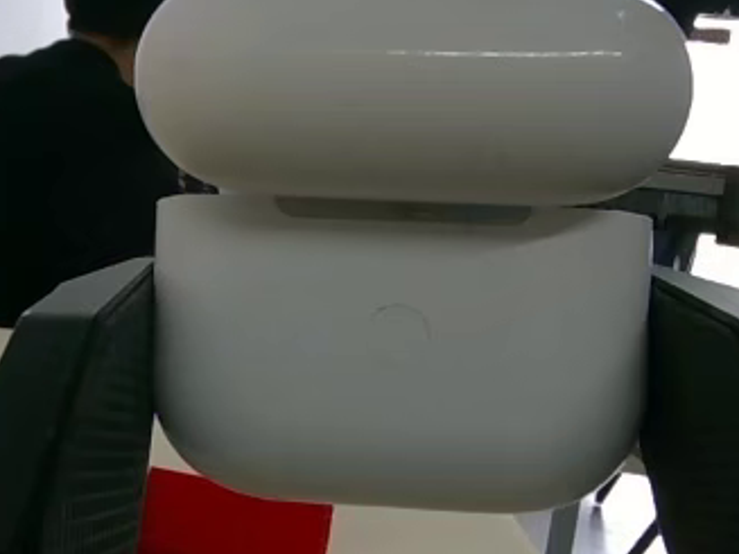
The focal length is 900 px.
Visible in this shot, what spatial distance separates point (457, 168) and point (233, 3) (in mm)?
26

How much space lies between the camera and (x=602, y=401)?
8.7 centimetres

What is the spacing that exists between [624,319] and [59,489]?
0.180ft

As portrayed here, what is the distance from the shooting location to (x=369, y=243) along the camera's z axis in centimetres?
8.8

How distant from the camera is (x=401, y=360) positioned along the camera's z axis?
87 millimetres

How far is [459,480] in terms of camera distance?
87 millimetres

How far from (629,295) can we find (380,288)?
2.5 centimetres

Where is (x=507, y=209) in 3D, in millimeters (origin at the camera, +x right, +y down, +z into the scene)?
(13, -7, 88)

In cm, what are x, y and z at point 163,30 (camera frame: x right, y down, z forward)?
(-2.0, -2.4, 8.4)

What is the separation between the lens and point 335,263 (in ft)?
0.287

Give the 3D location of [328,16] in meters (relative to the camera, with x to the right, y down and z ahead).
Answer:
(-0.004, -0.024, 0.080)

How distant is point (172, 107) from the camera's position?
8.2cm

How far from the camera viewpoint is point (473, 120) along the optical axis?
79mm

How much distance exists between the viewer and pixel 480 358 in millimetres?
87

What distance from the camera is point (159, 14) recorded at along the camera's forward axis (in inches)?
3.40

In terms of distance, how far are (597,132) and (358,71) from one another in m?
0.022

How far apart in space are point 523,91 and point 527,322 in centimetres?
2.2
